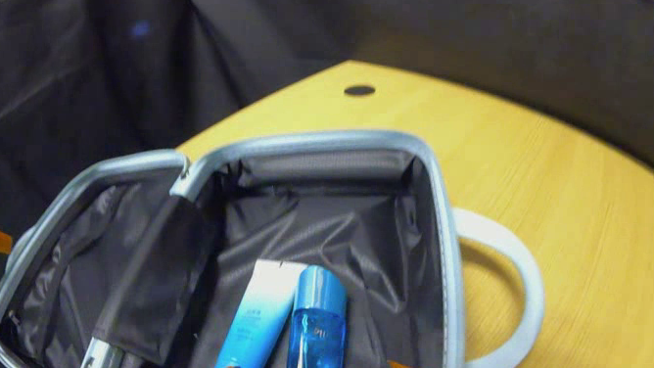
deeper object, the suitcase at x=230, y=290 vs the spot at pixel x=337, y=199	the spot at pixel x=337, y=199
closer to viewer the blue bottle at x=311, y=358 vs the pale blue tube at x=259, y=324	the blue bottle
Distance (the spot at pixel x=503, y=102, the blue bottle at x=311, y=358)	0.498 meters
